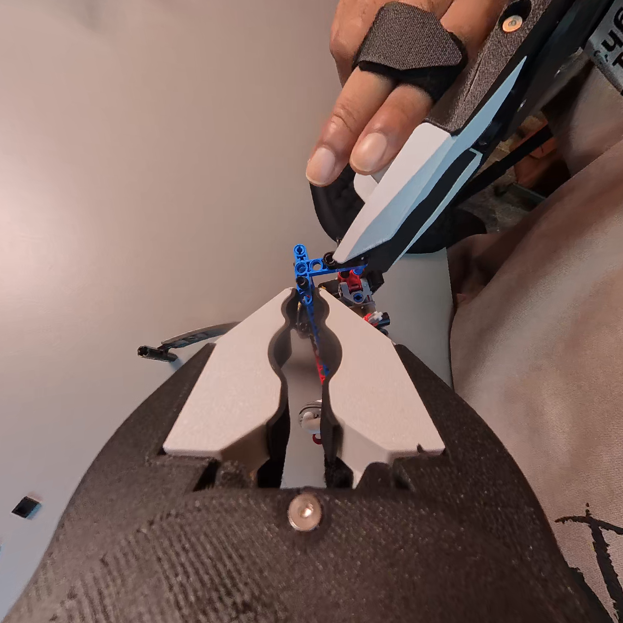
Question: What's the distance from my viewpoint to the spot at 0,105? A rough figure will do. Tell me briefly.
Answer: Depth: 8 in.

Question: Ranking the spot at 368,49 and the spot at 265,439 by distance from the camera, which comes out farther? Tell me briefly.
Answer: Farther: the spot at 368,49

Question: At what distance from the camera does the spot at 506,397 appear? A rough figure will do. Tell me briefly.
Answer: Depth: 10 in.

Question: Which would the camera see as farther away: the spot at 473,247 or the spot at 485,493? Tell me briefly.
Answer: The spot at 473,247 is further away.

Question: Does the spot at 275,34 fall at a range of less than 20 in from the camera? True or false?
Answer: true

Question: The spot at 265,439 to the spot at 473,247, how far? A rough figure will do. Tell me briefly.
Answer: I get 15 in.

